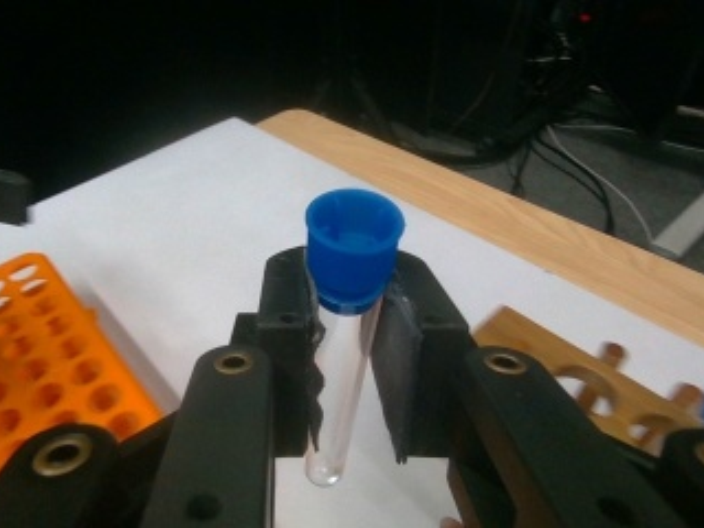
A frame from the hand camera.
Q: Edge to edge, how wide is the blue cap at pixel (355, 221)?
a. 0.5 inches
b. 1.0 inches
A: a
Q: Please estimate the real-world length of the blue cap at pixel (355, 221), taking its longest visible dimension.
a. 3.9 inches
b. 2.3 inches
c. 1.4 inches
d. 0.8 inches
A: d
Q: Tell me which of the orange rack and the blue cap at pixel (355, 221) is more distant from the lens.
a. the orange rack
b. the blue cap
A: a
